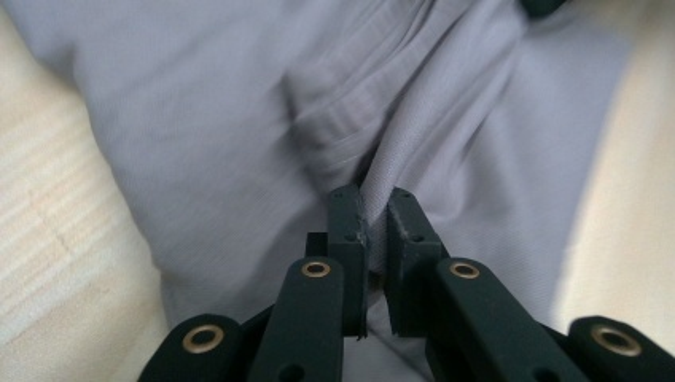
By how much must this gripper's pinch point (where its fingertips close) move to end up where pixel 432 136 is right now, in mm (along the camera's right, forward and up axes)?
(23, 6, 27)

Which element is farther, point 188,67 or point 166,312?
point 188,67

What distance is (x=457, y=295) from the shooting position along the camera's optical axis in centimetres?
6.4

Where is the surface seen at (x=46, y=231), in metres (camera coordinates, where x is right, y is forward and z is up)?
(-0.095, 0.112, -0.013)

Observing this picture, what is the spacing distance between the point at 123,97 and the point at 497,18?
0.150 metres

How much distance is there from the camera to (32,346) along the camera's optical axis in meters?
0.100

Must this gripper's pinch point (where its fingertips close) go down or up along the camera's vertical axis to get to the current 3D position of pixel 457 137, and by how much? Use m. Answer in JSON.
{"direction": "up", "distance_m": 0.026}

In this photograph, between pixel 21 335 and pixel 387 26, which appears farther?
pixel 387 26

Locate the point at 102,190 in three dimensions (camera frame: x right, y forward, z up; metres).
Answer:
(-0.078, 0.114, 0.000)

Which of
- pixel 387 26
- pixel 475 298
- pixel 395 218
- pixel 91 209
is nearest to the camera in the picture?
pixel 475 298

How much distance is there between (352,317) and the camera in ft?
0.263

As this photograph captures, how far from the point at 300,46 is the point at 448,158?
0.233ft

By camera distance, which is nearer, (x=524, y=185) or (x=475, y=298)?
(x=475, y=298)

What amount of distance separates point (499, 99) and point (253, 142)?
3.73 inches

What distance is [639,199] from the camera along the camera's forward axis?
166 millimetres

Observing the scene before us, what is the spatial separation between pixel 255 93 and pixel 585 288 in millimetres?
148

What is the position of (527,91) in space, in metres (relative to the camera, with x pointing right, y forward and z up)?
(0.078, 0.142, 0.041)

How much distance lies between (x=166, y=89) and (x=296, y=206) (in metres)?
0.058

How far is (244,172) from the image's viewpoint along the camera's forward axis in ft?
0.355

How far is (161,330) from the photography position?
0.333ft

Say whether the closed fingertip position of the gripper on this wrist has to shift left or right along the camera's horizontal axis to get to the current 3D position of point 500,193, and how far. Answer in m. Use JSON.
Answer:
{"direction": "right", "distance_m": 0.045}

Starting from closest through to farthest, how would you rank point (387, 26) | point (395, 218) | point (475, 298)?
1. point (475, 298)
2. point (395, 218)
3. point (387, 26)

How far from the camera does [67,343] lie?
0.102m

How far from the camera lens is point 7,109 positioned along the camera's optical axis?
126 millimetres

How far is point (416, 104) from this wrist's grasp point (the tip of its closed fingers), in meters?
0.041

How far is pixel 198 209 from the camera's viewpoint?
0.098m

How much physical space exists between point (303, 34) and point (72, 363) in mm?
135
